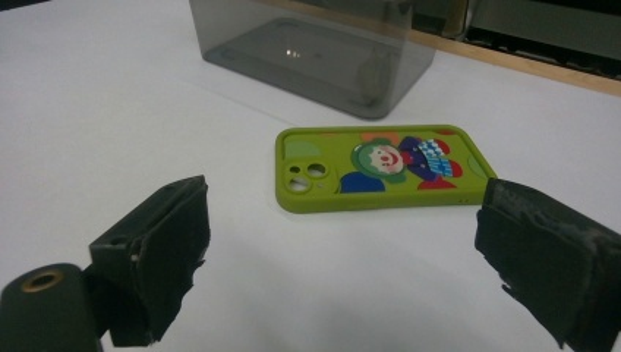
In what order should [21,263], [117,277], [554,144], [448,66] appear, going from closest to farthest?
[117,277]
[21,263]
[554,144]
[448,66]

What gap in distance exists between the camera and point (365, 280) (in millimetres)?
175

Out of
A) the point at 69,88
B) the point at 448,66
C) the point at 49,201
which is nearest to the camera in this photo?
the point at 49,201

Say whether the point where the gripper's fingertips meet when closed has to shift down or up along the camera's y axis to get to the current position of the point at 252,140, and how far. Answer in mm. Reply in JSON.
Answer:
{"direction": "up", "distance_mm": 35}

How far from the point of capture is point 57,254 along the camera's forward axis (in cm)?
18.0

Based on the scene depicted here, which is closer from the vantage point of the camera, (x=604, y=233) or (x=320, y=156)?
(x=604, y=233)

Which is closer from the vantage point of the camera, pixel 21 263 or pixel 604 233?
pixel 604 233

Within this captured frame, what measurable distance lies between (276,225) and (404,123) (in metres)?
0.152

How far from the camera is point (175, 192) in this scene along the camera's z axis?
3.06 inches

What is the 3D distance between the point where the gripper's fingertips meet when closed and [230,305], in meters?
0.093

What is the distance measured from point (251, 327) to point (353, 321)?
0.051m

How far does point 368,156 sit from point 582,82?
343mm

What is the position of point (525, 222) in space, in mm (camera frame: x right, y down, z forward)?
(50, 11, 73)

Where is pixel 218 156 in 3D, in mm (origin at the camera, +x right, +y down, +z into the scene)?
(-69, -15, 243)

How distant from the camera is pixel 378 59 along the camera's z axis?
23.9 cm

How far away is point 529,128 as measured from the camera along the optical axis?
280mm

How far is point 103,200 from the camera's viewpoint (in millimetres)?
209

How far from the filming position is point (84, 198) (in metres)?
0.209

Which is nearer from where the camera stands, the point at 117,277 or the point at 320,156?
the point at 117,277

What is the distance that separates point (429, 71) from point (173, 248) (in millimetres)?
349

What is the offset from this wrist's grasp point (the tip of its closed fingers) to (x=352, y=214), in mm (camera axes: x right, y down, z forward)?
(19, 19, 94)

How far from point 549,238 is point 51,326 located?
9.3cm

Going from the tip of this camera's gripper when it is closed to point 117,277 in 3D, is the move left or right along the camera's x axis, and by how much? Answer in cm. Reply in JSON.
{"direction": "left", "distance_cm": 4.6}

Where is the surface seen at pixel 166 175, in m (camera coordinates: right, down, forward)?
(-0.103, 0.000, 0.227)

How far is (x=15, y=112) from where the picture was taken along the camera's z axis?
0.275m

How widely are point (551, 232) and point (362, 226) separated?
137 mm

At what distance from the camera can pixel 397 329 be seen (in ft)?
0.516
